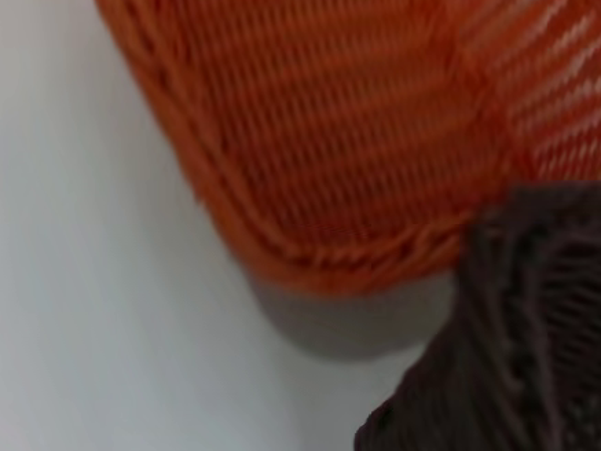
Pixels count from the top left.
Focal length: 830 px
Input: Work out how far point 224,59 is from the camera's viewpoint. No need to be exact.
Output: That's 39 cm.
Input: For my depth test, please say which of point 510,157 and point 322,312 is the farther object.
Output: That's point 510,157.
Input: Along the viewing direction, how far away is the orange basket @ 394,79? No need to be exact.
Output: Roughly 41 cm from the viewpoint.
